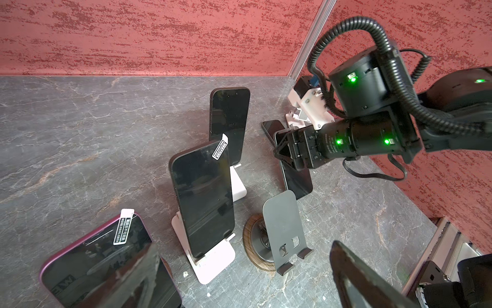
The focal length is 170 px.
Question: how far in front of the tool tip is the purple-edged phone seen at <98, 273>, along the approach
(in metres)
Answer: roughly 0.030 m

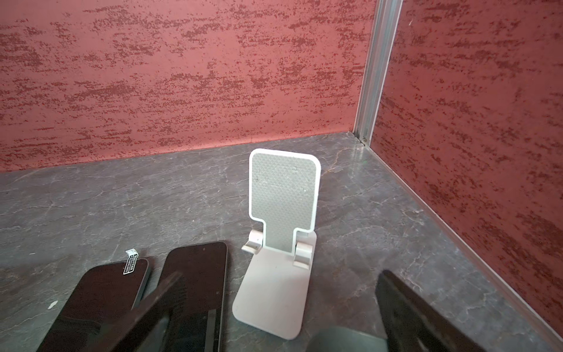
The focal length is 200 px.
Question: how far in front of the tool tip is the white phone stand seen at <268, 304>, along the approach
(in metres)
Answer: roughly 0.052 m

